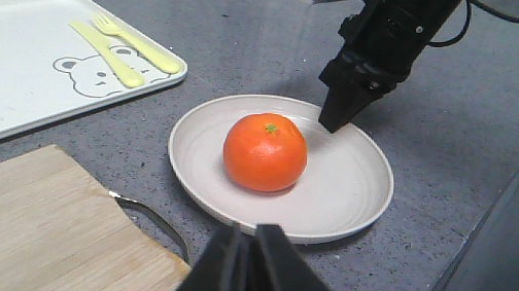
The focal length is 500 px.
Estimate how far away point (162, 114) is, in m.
0.52
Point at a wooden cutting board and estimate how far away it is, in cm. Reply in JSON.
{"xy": [27, 245], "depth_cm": 33.6}
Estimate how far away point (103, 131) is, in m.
0.48
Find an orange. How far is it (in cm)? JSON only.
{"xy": [265, 150], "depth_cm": 41.2}
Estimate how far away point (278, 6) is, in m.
0.82
